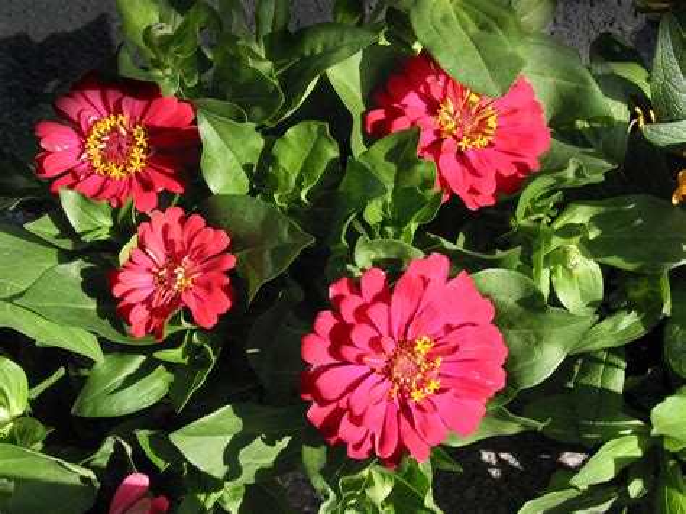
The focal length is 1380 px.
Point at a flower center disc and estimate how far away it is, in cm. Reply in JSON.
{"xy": [413, 369], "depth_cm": 43.4}
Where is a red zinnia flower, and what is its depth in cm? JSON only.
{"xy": [403, 361], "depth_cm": 43.5}
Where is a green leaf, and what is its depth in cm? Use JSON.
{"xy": [242, 442], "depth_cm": 48.6}
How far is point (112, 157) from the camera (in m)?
0.481
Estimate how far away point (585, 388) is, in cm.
51.0
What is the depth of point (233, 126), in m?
0.473
